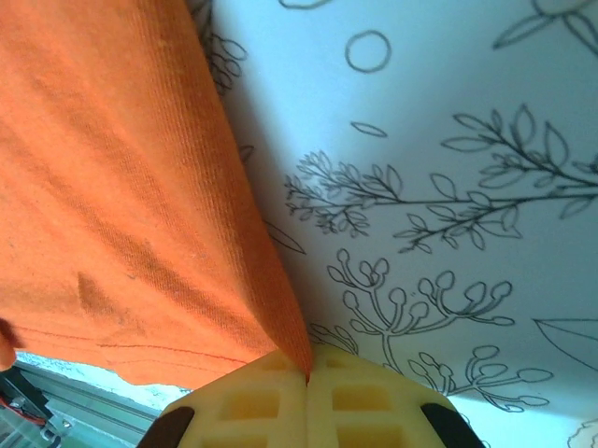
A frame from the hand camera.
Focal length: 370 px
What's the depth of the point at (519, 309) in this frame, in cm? 6.4 cm
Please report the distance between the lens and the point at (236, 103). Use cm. 6.5 cm
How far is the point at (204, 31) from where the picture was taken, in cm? 6.0 cm
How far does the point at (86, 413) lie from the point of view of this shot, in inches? 11.3 in
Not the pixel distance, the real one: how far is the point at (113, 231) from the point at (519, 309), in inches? 3.9 in
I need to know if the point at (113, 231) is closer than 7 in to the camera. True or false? true
